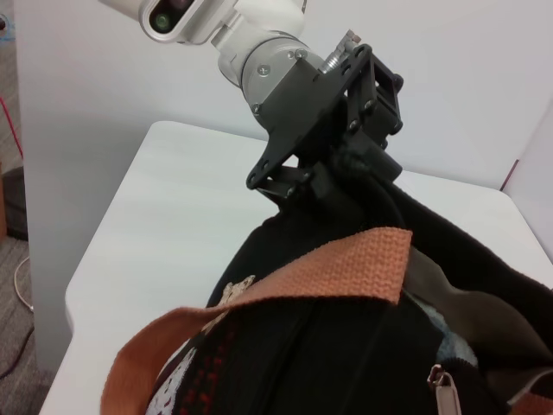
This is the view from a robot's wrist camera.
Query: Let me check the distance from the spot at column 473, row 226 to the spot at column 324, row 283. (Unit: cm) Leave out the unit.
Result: 64.4
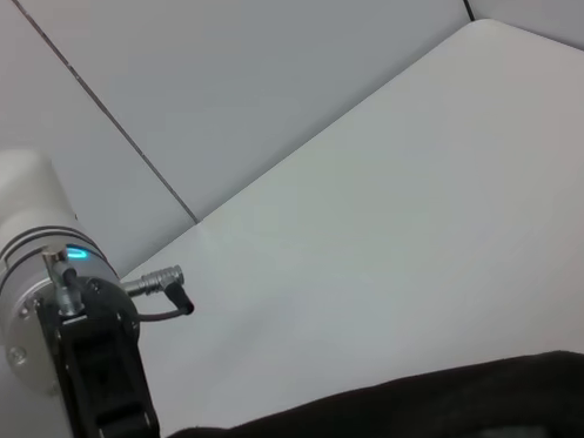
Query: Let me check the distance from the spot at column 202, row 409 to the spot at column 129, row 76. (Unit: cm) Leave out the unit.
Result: 32.9
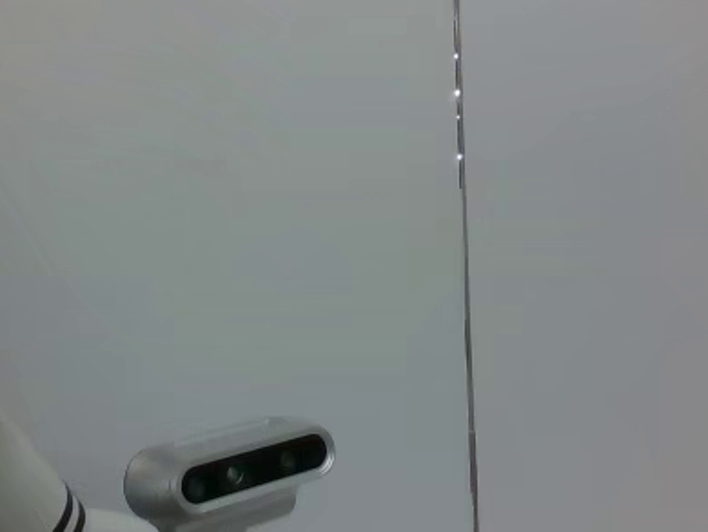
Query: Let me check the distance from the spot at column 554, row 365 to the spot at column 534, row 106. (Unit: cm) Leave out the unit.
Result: 19.1
